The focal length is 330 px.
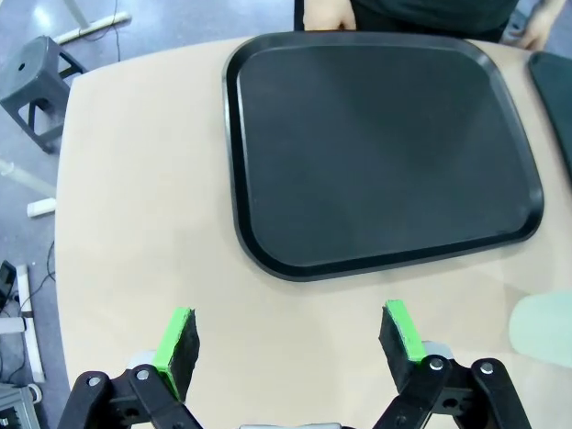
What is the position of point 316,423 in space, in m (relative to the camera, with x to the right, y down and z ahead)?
(0.027, 0.188, 0.258)

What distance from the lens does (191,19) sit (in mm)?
1384

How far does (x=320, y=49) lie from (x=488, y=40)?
30.5 cm

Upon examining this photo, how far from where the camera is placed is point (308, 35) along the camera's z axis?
33.6cm

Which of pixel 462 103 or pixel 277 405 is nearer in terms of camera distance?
pixel 277 405

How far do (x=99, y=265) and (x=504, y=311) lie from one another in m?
0.412

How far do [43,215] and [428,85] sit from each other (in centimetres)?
147.8

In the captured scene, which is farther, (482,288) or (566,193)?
(566,193)

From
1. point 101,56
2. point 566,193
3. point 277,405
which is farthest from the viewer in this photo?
point 101,56

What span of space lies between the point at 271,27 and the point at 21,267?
1547 millimetres

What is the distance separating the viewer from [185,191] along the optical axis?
0.993 feet

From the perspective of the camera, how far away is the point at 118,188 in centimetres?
30.1

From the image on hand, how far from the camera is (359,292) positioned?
287mm

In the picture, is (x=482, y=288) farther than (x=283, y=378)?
Yes

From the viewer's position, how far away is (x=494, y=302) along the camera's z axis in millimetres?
287

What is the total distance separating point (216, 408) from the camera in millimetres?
260

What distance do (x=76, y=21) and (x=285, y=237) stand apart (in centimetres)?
181.6

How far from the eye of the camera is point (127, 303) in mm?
278

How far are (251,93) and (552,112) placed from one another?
0.406m

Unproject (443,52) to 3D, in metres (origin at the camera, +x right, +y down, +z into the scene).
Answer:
(0.195, -0.203, 0.349)

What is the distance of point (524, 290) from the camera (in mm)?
291

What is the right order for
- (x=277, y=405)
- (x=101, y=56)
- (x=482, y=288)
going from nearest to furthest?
(x=277, y=405) < (x=482, y=288) < (x=101, y=56)

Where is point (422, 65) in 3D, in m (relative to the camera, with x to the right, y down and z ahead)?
(0.160, -0.176, 0.342)
